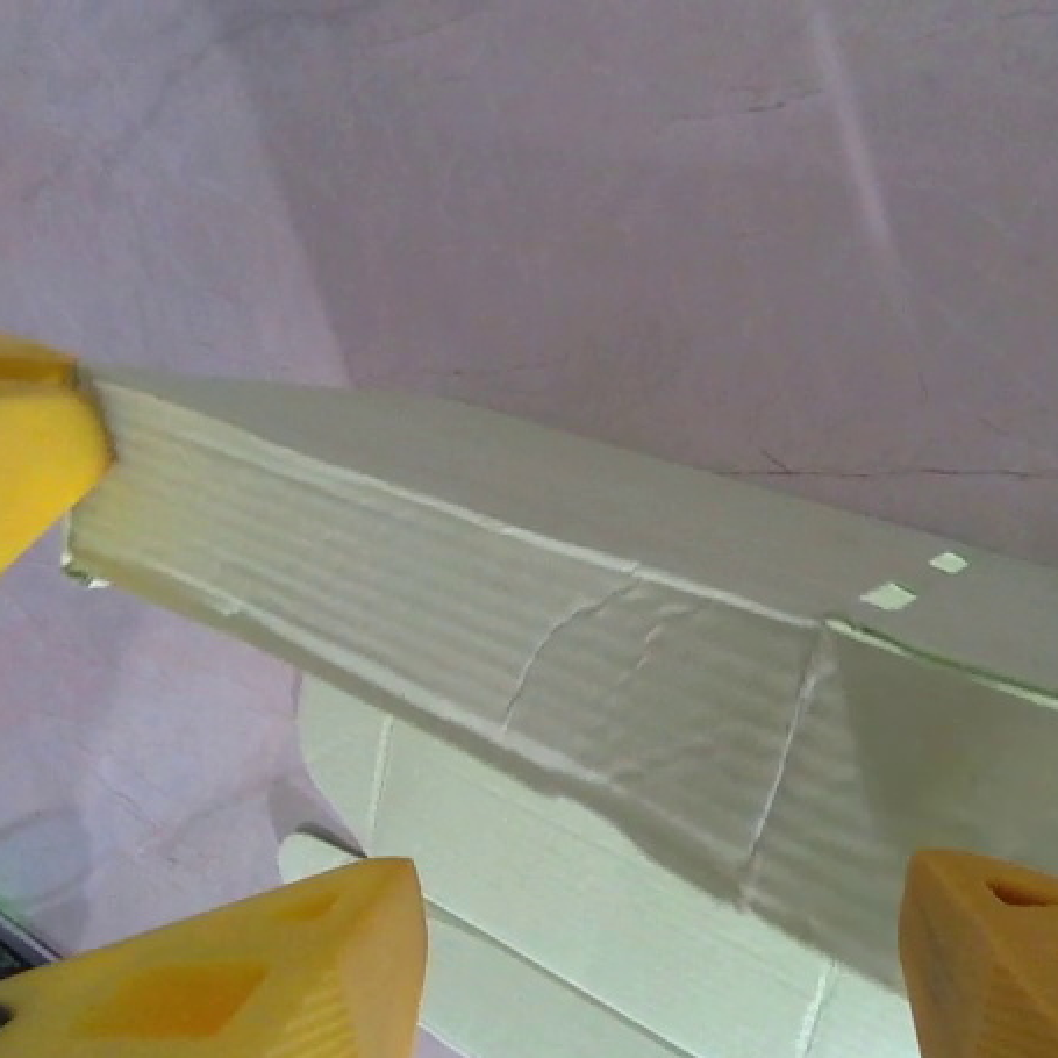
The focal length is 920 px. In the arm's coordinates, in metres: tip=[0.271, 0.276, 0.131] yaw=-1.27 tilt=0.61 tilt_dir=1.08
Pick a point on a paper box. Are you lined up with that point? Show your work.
Paper box: at (689, 698)
Where the gripper would land if lowered vertically: (723, 851)
Error right in the image ≈ -0.005 m
Error up in the image ≈ 0.018 m
Image right, in the arm's axes = (cos(yaw), sin(yaw)) = (cos(-1.27), sin(-1.27)) = (0.296, -0.955)
Image up, in the arm's axes = (-sin(yaw), cos(yaw)) = (0.955, 0.296)
Move = error right * image right + error up * image up = -0.005 * (0.296, -0.955) + 0.018 * (0.955, 0.296) = (0.016, 0.010) m
New position = tip + move = (0.271, 0.276) + (0.016, 0.010) = (0.287, 0.286) m
Distance to move = sqrt(0.016^2 + 0.010^2) = 0.019 m
Lined up (within 0.02 m)? 0.019 < 0.02, so yes
